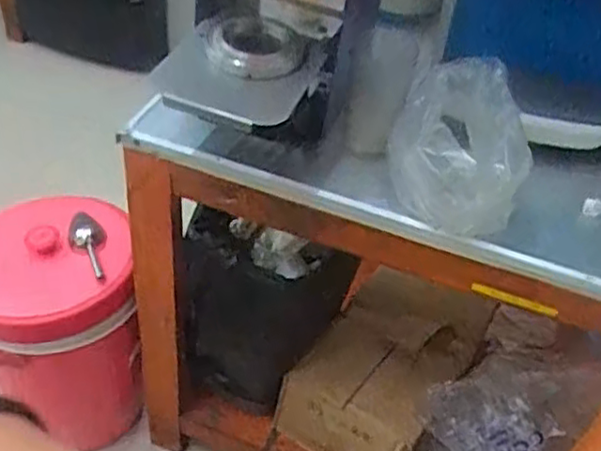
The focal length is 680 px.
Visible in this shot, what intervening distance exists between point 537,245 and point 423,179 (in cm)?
18.5

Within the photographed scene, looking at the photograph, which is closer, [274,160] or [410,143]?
[410,143]

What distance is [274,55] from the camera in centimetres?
73.4

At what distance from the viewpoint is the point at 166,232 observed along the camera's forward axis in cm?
102.2

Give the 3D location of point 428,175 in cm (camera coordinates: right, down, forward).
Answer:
(14.9, -5.8, 79.7)

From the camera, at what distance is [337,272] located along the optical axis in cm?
119.7

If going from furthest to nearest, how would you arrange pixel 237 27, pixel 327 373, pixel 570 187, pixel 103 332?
1. pixel 327 373
2. pixel 103 332
3. pixel 570 187
4. pixel 237 27

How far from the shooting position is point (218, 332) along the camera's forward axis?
1253mm

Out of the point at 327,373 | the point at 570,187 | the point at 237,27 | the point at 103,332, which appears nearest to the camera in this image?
the point at 237,27

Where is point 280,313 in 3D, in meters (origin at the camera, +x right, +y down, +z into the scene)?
(-0.036, 0.158, 1.234)

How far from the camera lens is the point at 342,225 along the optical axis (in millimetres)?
875

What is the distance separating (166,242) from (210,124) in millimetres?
302

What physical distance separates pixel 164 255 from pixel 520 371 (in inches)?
33.24

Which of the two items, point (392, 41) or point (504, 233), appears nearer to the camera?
point (504, 233)

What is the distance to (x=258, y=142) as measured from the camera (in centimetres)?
84.2

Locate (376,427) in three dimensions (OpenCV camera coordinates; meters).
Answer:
(0.138, 0.371, 1.255)

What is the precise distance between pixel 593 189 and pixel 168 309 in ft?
2.284

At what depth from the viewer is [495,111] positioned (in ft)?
2.817

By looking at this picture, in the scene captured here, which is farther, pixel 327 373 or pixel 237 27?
pixel 327 373

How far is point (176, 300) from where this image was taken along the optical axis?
1.176 m

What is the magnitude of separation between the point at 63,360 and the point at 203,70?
618 mm

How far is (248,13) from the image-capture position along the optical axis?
782mm

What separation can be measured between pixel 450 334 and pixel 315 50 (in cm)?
75.5
